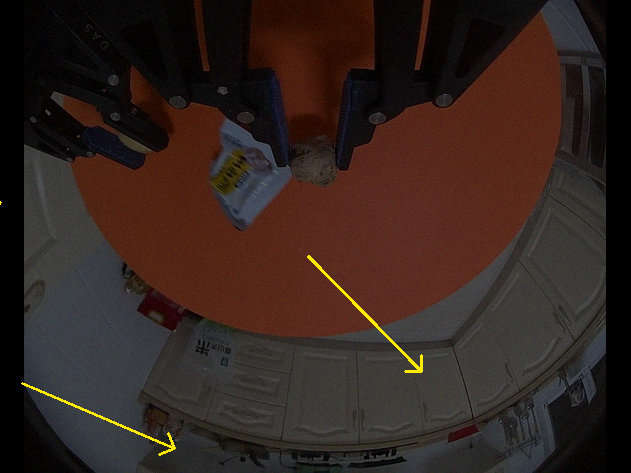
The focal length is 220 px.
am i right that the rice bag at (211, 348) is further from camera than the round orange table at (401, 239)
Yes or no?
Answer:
yes
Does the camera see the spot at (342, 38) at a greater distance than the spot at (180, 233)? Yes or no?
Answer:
no
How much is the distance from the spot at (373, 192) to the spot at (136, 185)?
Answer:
0.189m
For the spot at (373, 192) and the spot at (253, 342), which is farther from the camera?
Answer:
the spot at (253, 342)
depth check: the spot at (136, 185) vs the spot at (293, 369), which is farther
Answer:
the spot at (293, 369)
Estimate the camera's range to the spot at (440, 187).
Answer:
0.136m
